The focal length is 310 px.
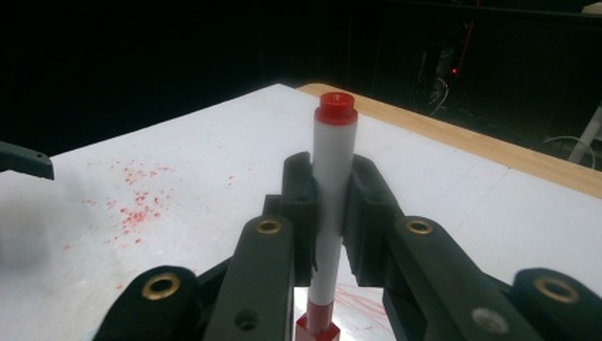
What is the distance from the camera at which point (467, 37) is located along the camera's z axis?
1.640 metres

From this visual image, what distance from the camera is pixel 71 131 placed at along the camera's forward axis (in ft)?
2.965

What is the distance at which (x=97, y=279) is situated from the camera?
23.0cm

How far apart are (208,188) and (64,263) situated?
0.132 metres

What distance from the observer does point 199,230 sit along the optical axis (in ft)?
0.882

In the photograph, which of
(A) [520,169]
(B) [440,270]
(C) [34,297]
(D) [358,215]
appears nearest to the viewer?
(B) [440,270]

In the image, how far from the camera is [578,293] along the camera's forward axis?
5.4 cm

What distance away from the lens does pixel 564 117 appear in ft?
4.333

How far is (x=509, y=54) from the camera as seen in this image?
1.473 metres

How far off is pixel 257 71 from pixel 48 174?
1151 mm

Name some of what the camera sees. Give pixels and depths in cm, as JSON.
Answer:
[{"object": "marker", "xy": [331, 171], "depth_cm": 8.6}]

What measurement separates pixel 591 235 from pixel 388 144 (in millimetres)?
205

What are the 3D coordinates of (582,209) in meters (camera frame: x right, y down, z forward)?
(0.259, 0.036, 0.281)

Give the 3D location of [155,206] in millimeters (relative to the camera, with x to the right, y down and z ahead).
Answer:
(-140, 35, 298)

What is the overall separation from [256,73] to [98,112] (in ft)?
2.045

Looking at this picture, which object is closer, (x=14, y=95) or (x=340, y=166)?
(x=340, y=166)

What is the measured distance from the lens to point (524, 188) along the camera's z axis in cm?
30.8
